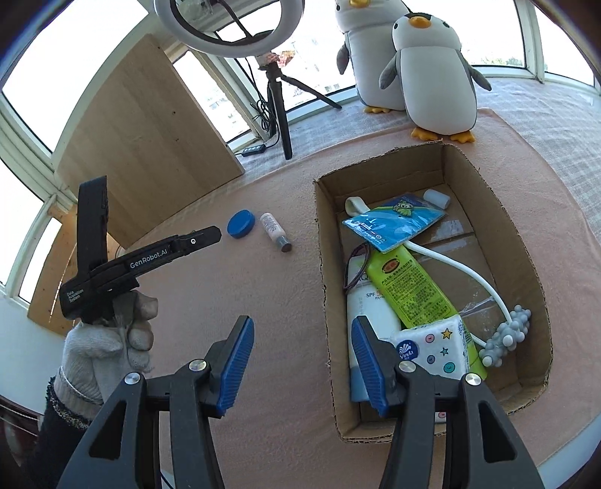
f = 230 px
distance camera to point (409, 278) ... 7 inches
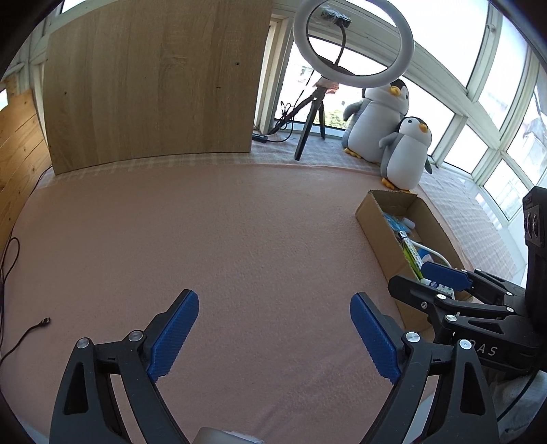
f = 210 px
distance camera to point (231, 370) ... 8 inches
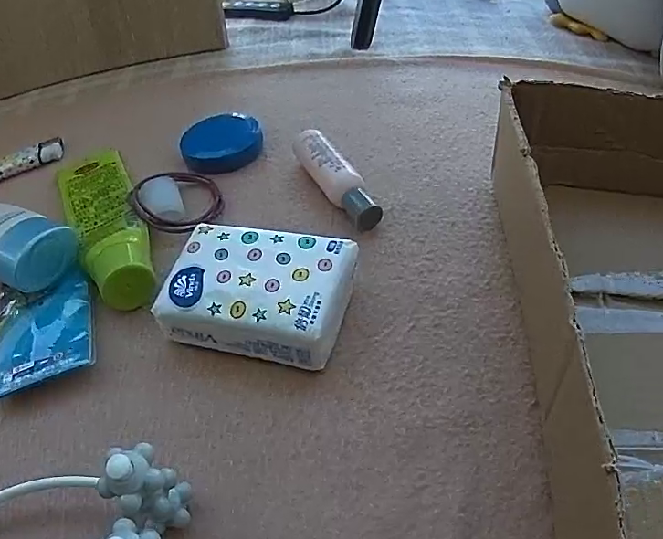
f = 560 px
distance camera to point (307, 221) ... 11 inches
